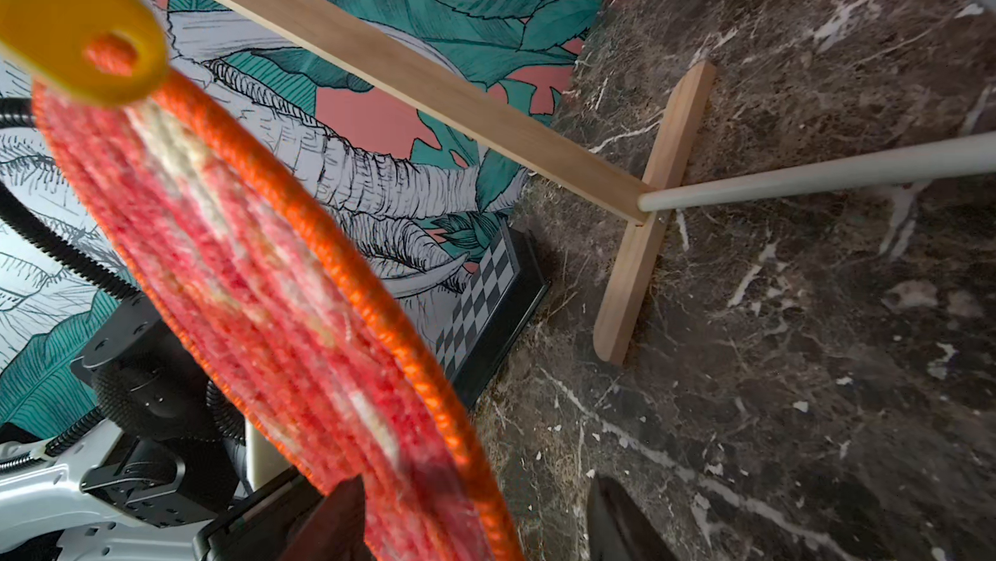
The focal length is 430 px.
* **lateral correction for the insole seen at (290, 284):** left
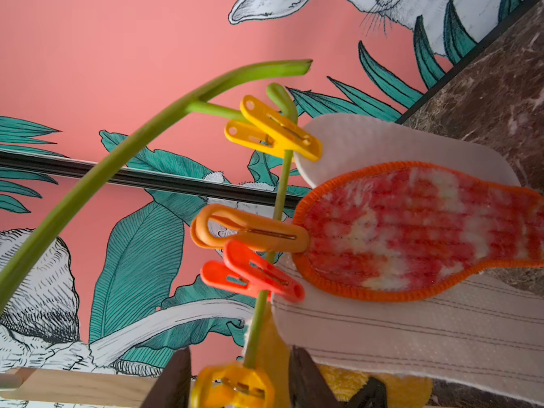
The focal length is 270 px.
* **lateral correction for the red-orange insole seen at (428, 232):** right
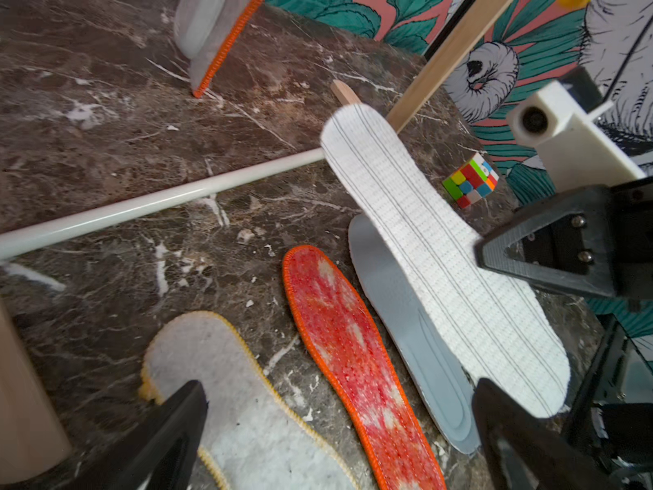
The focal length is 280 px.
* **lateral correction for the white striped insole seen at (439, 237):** right
